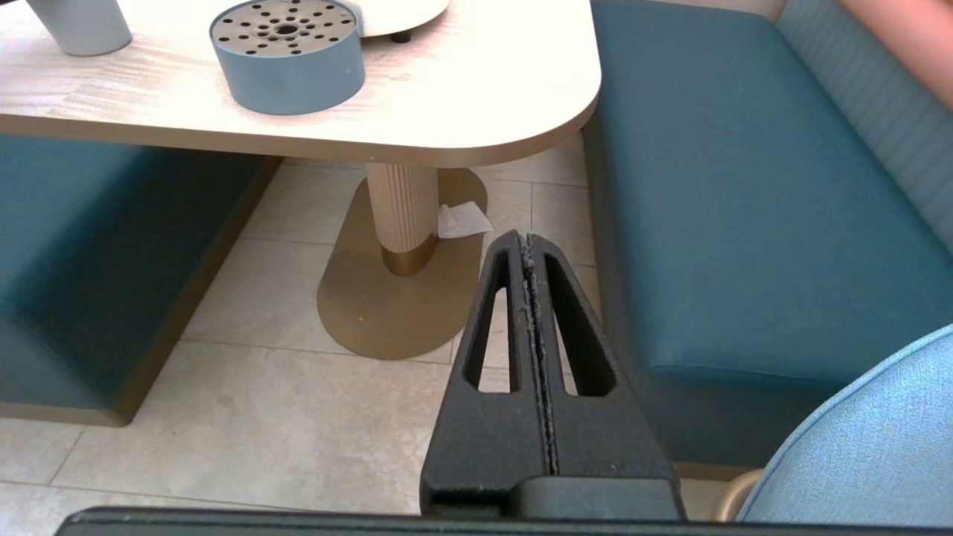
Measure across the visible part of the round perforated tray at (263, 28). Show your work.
Real size ≈ 11.7 cm
Endpoints: (212, 28), (355, 28)
Size in the image = 355 - 212 = 143 px
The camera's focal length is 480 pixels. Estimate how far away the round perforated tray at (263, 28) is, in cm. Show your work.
Distance from the camera = focal length * real size / size in the image = 480 * 11.7 / 143 = 39.3 cm
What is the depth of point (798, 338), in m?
0.62
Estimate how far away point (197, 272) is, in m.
1.11
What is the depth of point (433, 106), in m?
0.40
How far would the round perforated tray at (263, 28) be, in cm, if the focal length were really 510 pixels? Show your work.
Distance from the camera = focal length * real size / size in the image = 510 * 11.7 / 143 = 41.7 cm
